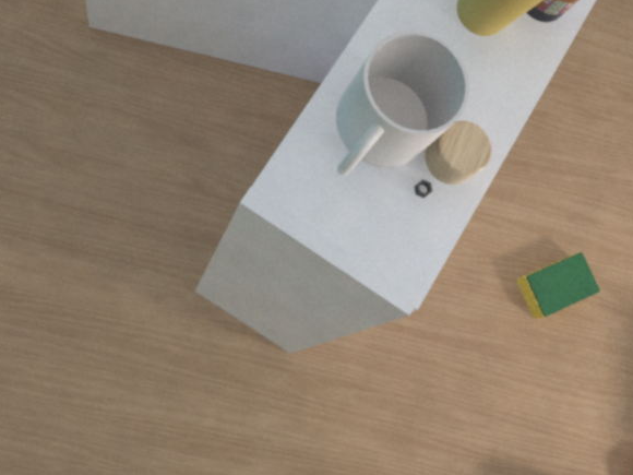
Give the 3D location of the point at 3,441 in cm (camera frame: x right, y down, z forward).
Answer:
(-40.9, 26.7, 106.0)

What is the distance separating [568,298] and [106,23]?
2.607 ft

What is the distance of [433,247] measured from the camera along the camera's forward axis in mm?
668

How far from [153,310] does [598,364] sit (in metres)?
0.682

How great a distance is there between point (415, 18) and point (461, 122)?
115 mm

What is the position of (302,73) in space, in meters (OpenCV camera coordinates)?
(-0.021, -0.248, 1.229)

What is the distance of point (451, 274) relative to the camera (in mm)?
1238

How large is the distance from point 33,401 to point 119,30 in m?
0.540

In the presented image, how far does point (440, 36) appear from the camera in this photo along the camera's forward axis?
70.8 centimetres

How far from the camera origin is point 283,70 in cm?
122.9

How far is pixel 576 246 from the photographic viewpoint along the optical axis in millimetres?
1292

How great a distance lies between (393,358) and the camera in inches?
46.98

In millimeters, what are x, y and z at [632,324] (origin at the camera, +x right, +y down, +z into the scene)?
(497, 137, 1286)

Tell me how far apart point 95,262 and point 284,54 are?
401mm

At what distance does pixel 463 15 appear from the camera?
706mm

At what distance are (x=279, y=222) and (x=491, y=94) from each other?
0.222m

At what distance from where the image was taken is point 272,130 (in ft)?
4.011

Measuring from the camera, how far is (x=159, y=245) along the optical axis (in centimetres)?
115.3
